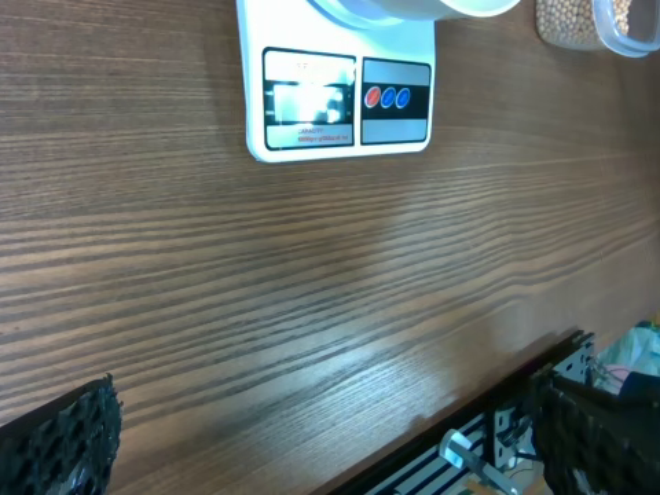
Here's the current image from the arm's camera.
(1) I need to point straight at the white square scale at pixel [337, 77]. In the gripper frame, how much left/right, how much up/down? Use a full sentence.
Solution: The alignment correction needed for the white square scale at pixel [337, 77] in the gripper's frame is 0.1 cm right and 4.6 cm up.
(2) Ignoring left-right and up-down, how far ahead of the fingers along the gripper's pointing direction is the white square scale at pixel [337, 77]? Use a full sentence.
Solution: The fingertips would draw level with the white square scale at pixel [337, 77] after a forward move of 22.0 cm.
